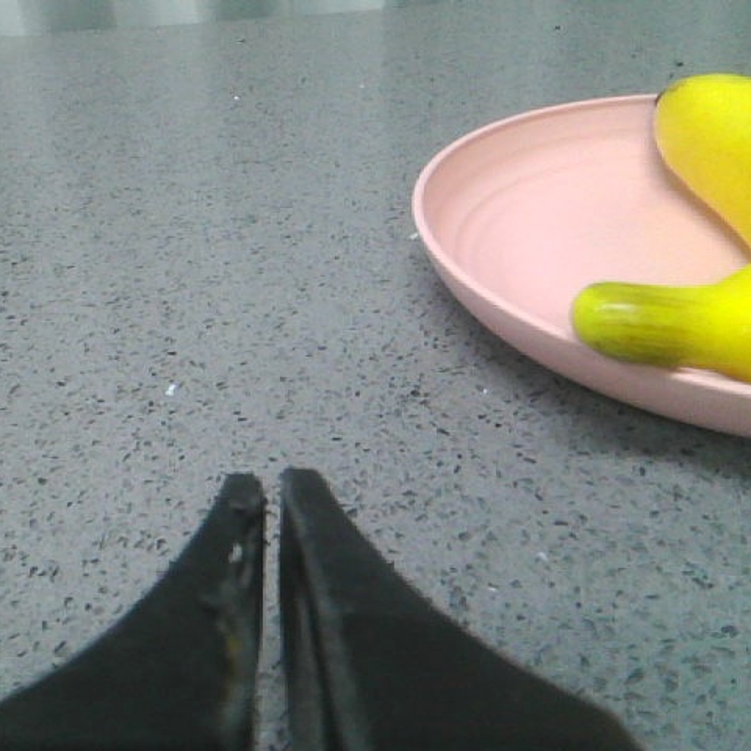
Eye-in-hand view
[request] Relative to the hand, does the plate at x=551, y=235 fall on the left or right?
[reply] right
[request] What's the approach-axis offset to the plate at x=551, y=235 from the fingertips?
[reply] 6.8 inches
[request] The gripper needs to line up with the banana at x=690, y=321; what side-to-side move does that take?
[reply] right: 3.5 inches
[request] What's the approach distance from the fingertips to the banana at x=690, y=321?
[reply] 2.1 inches
